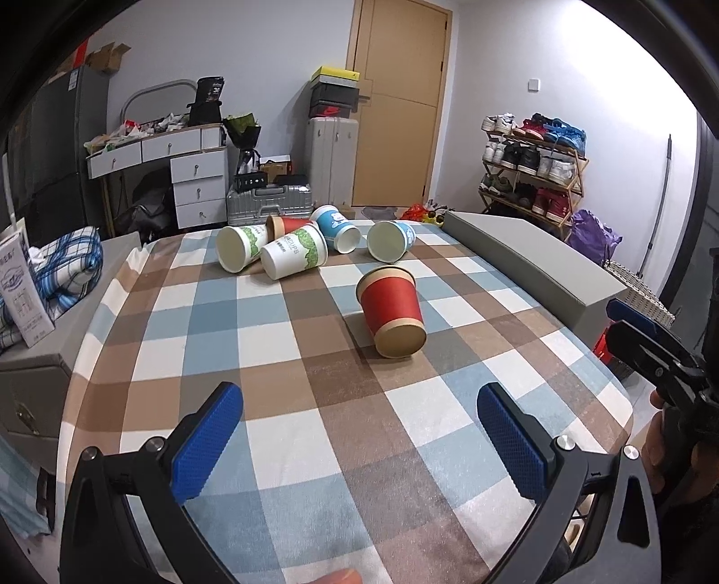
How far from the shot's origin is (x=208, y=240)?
0.494 meters

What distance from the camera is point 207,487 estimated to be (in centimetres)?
14.8

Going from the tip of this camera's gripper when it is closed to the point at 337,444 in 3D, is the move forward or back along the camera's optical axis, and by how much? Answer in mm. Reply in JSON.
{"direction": "forward", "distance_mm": 69}

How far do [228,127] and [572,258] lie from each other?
6.213 feet

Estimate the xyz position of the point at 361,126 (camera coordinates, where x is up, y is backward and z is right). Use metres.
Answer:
(1.444, -1.871, 0.016)

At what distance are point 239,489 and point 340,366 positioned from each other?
153 mm

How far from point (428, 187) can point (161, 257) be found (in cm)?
245.0

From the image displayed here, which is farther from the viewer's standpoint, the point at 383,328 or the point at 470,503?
the point at 383,328

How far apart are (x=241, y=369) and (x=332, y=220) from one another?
0.313 metres

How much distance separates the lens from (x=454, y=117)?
195.3 centimetres

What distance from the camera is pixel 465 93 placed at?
1722mm

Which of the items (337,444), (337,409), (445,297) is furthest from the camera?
(445,297)

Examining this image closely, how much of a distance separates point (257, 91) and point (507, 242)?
198.1 cm

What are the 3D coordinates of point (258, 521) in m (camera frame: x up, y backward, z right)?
(-0.146, -0.137, -0.069)

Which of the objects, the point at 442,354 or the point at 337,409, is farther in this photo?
the point at 442,354

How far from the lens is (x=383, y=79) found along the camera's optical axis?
1.662 metres

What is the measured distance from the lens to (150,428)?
0.173 m

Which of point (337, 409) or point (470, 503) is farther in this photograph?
point (337, 409)

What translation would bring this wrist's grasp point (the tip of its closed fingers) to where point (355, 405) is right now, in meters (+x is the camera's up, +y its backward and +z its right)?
(-0.052, -0.103, -0.003)

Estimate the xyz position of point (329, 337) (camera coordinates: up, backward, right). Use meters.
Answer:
(-0.033, -0.304, -0.033)

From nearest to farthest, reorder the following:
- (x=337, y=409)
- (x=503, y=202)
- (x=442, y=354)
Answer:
(x=337, y=409), (x=442, y=354), (x=503, y=202)

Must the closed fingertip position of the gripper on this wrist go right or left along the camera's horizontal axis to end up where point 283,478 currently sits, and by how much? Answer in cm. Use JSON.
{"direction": "left", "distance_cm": 5.5}

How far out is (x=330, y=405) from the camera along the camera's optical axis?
23.0 cm

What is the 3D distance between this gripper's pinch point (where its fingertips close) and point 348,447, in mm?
102

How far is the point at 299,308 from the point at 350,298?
7.1 cm

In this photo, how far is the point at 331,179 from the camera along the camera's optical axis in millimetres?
1617

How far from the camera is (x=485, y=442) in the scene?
206 millimetres
